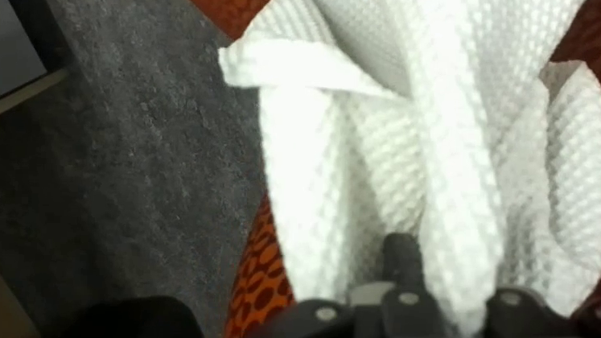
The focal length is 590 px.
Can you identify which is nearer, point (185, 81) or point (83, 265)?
point (185, 81)

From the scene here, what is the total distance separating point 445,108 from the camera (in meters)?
0.146

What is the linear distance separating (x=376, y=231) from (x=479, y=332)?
0.155 ft

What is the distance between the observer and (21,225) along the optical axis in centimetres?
145.2

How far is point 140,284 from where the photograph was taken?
1.467m

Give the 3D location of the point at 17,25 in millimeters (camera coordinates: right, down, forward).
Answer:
(-495, -250, 1060)

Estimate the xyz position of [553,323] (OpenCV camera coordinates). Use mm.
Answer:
(50, 31, 115)

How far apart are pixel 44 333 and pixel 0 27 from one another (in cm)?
93.6

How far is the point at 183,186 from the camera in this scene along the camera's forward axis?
1.301 m

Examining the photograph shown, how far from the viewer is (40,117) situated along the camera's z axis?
4.247 ft

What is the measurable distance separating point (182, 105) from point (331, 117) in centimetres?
107.6

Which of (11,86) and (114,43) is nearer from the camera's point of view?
(11,86)

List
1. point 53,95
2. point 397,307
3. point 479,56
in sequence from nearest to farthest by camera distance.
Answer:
point 397,307
point 479,56
point 53,95

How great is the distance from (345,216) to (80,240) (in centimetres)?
140.0

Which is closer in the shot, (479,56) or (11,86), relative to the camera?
(479,56)

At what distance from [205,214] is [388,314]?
122.6 cm

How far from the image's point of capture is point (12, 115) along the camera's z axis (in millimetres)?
1305

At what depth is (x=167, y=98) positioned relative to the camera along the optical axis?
1.207 meters

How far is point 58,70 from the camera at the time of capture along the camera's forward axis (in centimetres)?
122.6

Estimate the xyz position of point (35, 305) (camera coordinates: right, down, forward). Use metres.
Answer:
(-0.705, 0.365, 1.576)

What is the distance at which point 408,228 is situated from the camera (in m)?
0.167

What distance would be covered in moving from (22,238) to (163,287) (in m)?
0.369

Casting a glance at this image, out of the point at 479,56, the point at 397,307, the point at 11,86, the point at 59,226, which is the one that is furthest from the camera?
the point at 59,226
